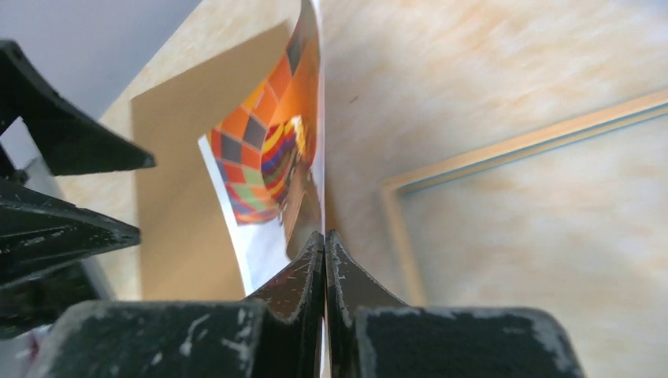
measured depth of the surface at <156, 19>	24 in
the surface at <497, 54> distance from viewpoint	16 in
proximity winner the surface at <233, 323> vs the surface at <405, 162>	the surface at <233, 323>
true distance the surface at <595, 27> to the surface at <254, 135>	16 in
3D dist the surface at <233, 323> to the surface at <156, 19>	29 in
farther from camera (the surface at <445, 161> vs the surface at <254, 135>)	the surface at <254, 135>
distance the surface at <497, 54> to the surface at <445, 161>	6 in
